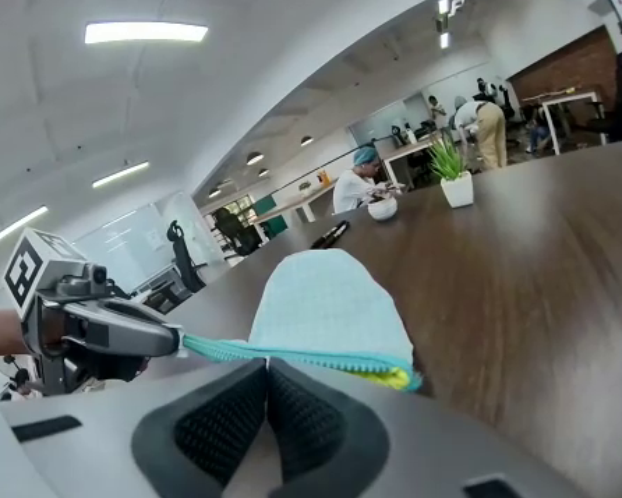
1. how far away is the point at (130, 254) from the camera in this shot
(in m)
Somewhere near 3.680 m.
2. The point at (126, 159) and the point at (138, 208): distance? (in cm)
Roughly 119.9 cm.
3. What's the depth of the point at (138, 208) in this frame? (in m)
About 3.941 m.
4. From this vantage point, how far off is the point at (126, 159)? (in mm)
Somewhere near 3402 mm.
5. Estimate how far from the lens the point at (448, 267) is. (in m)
It's about 0.226 m away.
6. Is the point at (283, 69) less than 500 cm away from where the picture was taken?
yes
